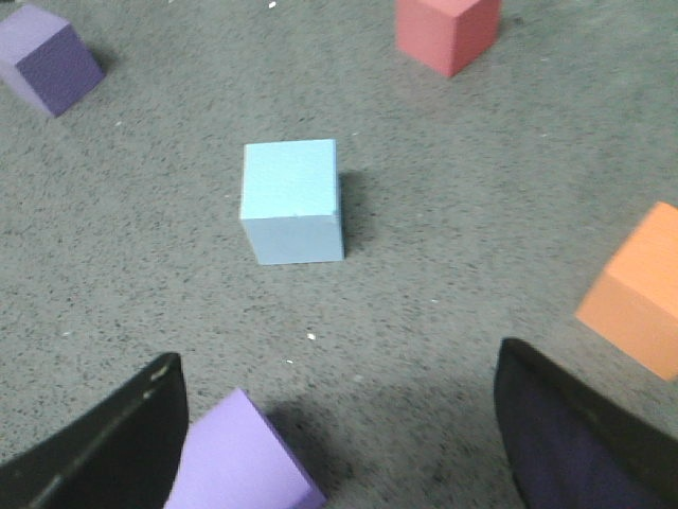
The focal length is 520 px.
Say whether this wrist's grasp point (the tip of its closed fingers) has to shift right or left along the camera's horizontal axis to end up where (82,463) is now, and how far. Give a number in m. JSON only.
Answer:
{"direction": "left", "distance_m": 0.038}

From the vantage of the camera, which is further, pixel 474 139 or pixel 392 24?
pixel 392 24

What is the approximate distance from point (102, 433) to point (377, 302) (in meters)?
0.273

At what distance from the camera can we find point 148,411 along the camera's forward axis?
94mm

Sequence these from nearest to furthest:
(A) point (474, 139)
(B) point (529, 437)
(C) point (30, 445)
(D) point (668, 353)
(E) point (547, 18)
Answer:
(B) point (529, 437), (D) point (668, 353), (C) point (30, 445), (A) point (474, 139), (E) point (547, 18)

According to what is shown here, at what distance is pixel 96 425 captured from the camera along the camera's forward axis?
8.4 centimetres

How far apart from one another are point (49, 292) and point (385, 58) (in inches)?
13.01

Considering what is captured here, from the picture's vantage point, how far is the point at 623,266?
0.907 ft

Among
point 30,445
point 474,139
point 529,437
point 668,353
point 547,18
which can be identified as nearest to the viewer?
point 529,437

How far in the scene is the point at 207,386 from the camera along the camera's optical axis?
32.8 cm

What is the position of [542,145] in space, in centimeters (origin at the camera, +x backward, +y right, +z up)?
(-40.0, 15.8, 7.4)

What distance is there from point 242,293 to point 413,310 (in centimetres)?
11.7

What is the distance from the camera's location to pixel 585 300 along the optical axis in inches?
12.13

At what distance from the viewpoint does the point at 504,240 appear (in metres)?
0.361

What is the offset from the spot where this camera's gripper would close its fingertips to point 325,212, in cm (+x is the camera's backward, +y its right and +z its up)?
(-19.9, -0.9, 5.0)

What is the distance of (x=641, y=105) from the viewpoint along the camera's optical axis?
41.1 centimetres

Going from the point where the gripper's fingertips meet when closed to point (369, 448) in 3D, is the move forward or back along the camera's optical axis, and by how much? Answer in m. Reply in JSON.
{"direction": "forward", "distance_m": 0.184}

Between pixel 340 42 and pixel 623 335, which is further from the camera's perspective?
pixel 340 42

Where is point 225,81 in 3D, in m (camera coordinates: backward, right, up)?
(-0.471, -0.100, 0.145)

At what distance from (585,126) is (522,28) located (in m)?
0.124

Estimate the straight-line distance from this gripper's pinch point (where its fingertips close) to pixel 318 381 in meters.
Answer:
0.214

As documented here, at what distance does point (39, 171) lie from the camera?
17.07 inches

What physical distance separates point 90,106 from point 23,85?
0.171ft

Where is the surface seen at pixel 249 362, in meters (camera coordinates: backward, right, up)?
(-0.334, -0.055, -0.076)

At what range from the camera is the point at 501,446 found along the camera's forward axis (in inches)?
11.59

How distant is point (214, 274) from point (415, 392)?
6.29 inches

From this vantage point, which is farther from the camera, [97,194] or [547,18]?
[547,18]
